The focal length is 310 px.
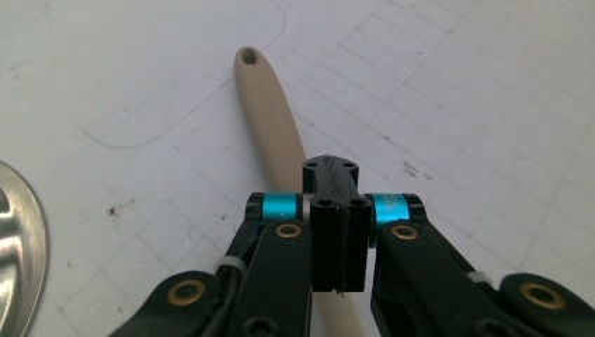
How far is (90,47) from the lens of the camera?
18.8 centimetres

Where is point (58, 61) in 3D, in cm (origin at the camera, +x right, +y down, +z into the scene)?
(-14.5, -6.5, 18.3)

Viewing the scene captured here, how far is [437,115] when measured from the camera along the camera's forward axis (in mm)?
171

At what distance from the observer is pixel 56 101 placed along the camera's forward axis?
170 mm

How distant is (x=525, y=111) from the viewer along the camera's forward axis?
0.570ft

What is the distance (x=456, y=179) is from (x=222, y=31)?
16.5 cm

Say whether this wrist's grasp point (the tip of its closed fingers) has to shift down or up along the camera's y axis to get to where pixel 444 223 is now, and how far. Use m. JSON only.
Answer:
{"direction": "down", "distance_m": 0.019}

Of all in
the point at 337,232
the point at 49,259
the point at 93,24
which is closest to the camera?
the point at 337,232

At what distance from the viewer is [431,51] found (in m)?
0.193

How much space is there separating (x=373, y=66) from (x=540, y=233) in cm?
12.3

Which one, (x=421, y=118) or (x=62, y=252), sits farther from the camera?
(x=421, y=118)

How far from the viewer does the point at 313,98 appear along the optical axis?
17.4 cm

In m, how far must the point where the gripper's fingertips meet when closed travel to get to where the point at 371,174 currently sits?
0.049

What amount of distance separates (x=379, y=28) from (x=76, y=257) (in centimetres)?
21.2

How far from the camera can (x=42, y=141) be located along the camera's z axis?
0.159m

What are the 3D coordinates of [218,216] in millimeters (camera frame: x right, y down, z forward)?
(-37, 23, 143)

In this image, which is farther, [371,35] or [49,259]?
[371,35]

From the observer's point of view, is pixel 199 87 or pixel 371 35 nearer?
pixel 199 87

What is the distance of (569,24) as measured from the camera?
20.6 centimetres

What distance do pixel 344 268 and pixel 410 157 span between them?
0.103 metres

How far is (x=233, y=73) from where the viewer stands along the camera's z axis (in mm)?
181

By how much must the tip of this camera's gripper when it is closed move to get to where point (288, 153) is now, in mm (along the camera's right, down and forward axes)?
(-14, -15, 32)

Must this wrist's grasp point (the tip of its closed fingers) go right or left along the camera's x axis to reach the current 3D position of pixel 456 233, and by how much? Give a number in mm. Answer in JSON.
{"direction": "right", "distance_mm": 65}

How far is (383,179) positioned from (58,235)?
0.156m

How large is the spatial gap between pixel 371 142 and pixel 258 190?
64 mm

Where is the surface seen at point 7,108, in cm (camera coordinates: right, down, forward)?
(-16.0, -3.3, 16.7)

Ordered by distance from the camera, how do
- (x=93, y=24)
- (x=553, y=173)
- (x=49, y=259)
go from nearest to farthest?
1. (x=49, y=259)
2. (x=553, y=173)
3. (x=93, y=24)
